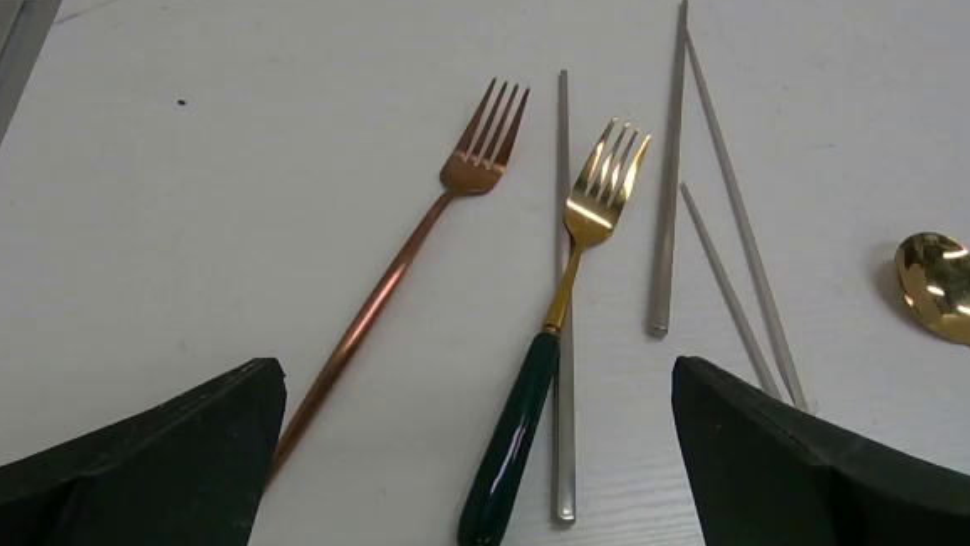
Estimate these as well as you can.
If this photo were flipped vertically, top to bottom, would the gold spoon at pixel 947,286 be on the right or left side of the silver chopstick at pixel 786,365?
[a] left [b] right
Answer: b
Splitting the picture with one vertical line so the silver chopstick at pixel 786,365 and the gold spoon at pixel 947,286 land on different sides, which side gets the gold spoon at pixel 947,286: left or right?
[a] left [b] right
Answer: b
Which of the green handle at pixel 487,509 or the gold spoon at pixel 947,286 would a wiper moving downward from the image's top border reach sooner?
[a] the gold spoon [b] the green handle
Answer: a
